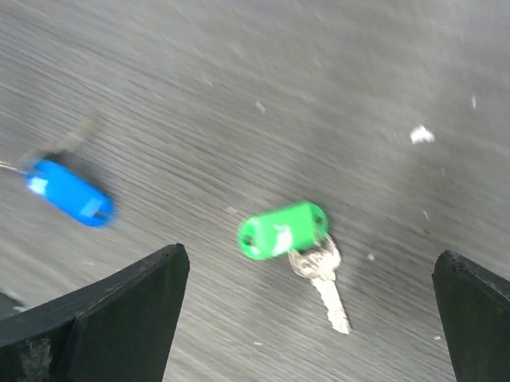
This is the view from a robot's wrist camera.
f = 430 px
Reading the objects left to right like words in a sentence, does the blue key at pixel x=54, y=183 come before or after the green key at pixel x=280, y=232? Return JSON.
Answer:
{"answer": "before"}
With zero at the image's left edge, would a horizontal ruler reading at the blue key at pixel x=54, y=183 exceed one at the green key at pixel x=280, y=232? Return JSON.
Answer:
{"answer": "no"}
